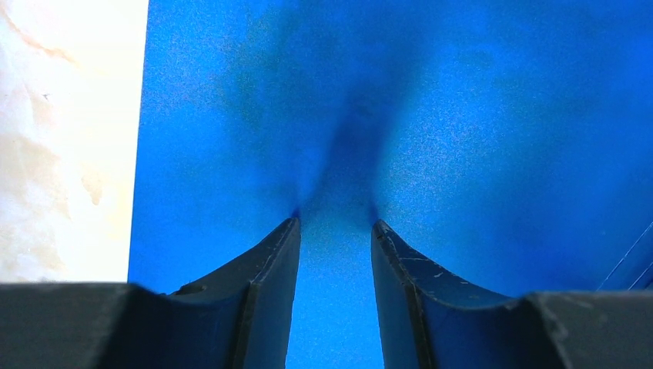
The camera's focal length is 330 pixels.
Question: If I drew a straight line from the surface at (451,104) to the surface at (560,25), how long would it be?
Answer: about 1.8 inches

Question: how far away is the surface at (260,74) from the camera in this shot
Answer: about 4.8 inches

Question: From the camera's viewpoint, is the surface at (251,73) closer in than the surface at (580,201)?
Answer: yes

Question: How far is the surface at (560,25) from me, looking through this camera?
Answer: about 4.7 inches

